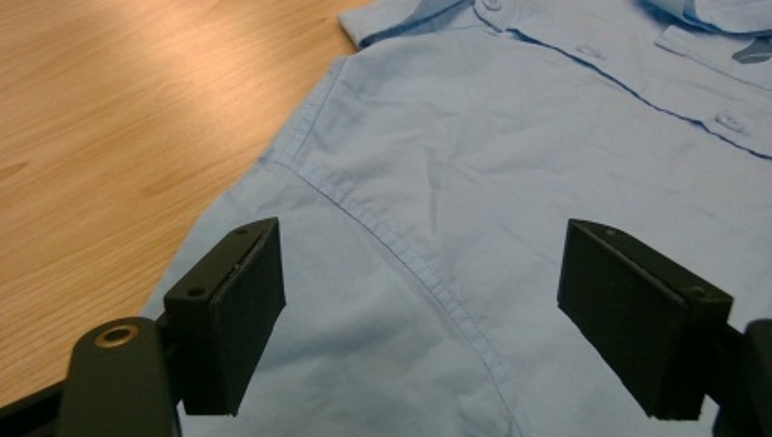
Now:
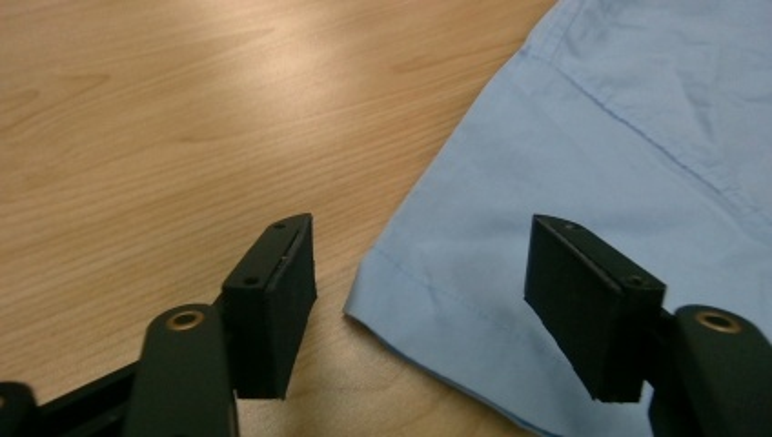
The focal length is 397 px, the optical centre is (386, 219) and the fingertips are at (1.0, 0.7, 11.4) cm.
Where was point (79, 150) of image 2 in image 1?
out of view
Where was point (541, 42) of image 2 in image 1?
[286, 142]
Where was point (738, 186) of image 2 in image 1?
[450, 279]
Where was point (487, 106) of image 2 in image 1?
[212, 222]
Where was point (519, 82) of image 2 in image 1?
[246, 199]
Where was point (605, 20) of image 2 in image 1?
[359, 102]
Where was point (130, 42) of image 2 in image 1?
out of view
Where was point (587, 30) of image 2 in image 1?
[335, 119]
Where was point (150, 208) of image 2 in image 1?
out of view
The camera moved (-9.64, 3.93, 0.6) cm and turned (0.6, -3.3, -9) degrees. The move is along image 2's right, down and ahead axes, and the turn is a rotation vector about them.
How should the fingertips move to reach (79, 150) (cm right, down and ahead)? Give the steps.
Match in image 1: out of view, so can't triangulate
Depth ≈ 14.0 cm
Right of the camera ≈ -11.0 cm
Down from the camera ≈ -2.5 cm
From the fingertips = (right, down, depth) − fingertips = (-11.0, -2.5, 14.0) − (1.0, 0.7, 11.4) = (-12.0, -3.2, 2.6) cm
Would closing now pinch that exact spot? no
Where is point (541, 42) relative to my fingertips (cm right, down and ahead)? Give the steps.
Match in image 1: (286, 142)
Lens distortion: small
Corrected for the turn = (286, 142) rotated by (-0.6, 3.3, 9) degrees = (323, 134)
Disparity in x = 323 − 541 = -218 px
Pixels from centre = 323 − 386 = -63 px
Depth = (focal length × move right − pixels from centre × move ahead) / disparity = (397 × (-9.64) − (-63) × 0.6) / (-218) = (-3827.08 − (-37.8)) / (-218) = -3789.28 / (-218) = 17.4 cm
Right of the camera = (x − centre x) × depth / focal length = (541 − 386) × 17.4 / 397 = 6.8 cm
Down from the camera = (y − centre y) × depth / focal length = (42 − 219) × 17.4 / 397 = -7.8 cm
From the fingertips = (right, down, depth) − fingertips = (6.8, -7.8, 17.4) − (1.0, 0.7, 11.4) = (5.8, -8.5, 6.0) cm
Would closing now pinch that exact spot? no
